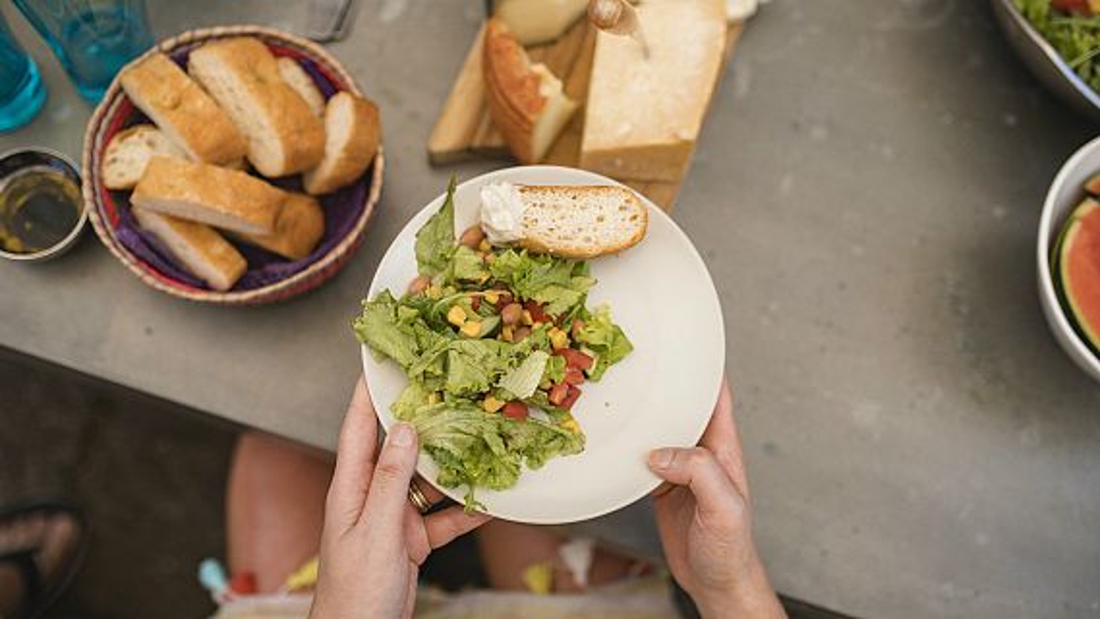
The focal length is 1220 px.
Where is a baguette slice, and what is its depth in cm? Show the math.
Location: (567, 219)
Edge pixels: (482, 213), (648, 225)
Size in the image = √((648 - 482)² + (225 - 213)²) = 166 px
Actual size ≈ 12.1 cm
Distance = focal length × actual size / size in the image = 1220 × 12.1 / 166 = 88.9 cm
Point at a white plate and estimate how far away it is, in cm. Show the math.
Location: (623, 391)
Edge pixels: (526, 167), (642, 496)
Size in the image = √((642 - 526)² + (496 - 167)²) = 349 px
Actual size ≈ 25.4 cm
Distance = focal length × actual size / size in the image = 1220 × 25.4 / 349 = 88.8 cm
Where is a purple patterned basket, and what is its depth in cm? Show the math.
Location: (261, 262)
Edge pixels: (84, 176), (374, 204)
Size in the image = √((374 - 84)² + (204 - 176)²) = 291 px
Actual size ≈ 21.9 cm
Distance = focal length × actual size / size in the image = 1220 × 21.9 / 291 = 91.8 cm
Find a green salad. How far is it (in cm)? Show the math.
Location: (490, 354)
Edge pixels: (447, 188), (517, 478)
Size in the image = √((517 - 447)² + (478 - 188)²) = 298 px
Actual size ≈ 21.0 cm
Distance = focal length × actual size / size in the image = 1220 × 21.0 / 298 = 86.0 cm
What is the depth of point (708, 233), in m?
1.031
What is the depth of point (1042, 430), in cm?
99.5
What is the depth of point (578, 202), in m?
0.890
